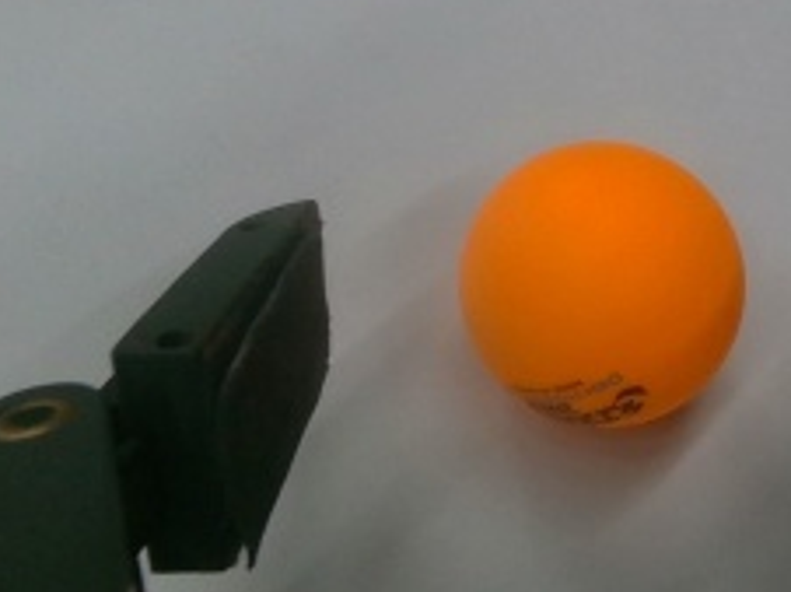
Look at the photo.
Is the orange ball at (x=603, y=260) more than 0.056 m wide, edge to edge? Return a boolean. false
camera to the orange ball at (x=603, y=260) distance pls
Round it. 9 cm
